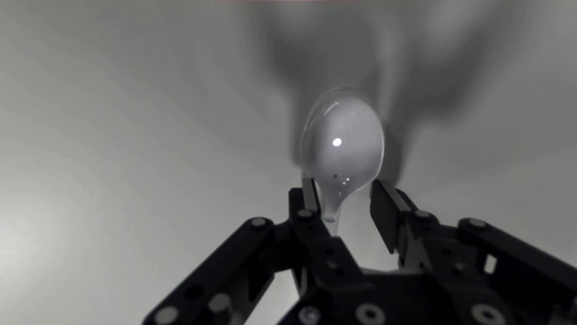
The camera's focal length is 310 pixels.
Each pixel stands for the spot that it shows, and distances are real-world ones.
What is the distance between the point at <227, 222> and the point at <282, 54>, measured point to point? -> 10.7 centimeters
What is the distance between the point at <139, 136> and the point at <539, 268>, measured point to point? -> 19.0 centimeters
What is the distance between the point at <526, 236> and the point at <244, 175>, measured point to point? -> 15.8 centimeters
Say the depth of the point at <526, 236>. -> 16.7 centimeters
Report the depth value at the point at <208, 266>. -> 9.5 centimeters
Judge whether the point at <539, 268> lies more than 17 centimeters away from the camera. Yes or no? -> no
